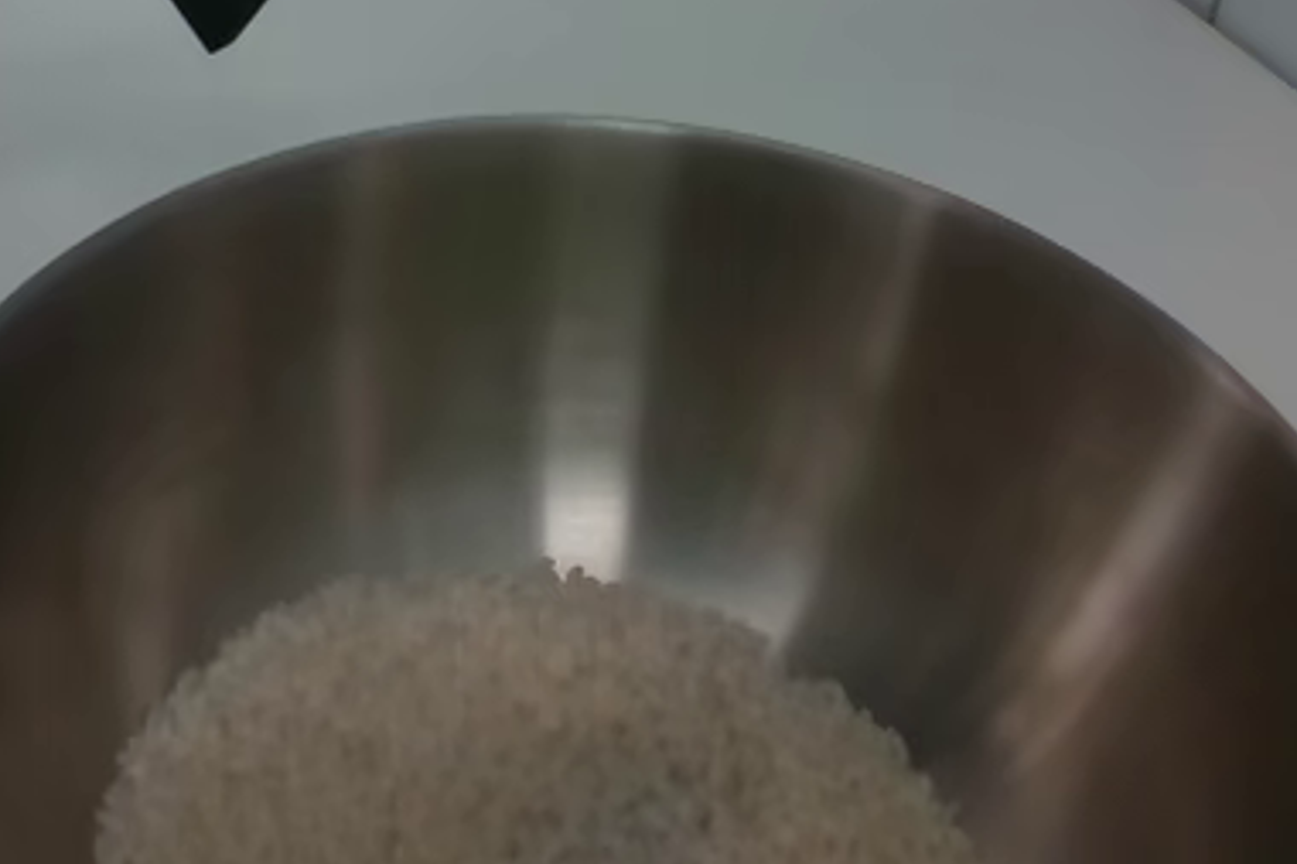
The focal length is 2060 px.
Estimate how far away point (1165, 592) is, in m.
0.338
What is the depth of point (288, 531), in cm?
38.9
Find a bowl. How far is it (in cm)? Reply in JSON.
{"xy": [677, 309], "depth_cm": 39.9}
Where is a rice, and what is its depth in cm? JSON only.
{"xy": [540, 770], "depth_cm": 35.6}
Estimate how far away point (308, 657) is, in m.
0.375
